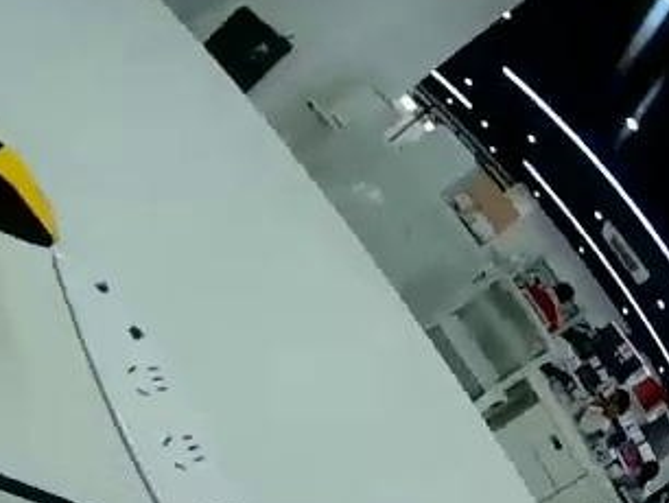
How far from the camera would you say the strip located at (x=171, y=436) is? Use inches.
Approx. 8.2in
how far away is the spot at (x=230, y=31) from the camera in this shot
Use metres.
Approx. 2.427m
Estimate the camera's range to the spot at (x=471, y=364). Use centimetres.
Approx. 194.7cm
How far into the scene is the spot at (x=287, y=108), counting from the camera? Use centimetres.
Approx. 279.0cm
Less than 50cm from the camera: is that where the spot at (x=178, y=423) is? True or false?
True
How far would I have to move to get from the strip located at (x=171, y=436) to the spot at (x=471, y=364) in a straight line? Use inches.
Approx. 75.3in
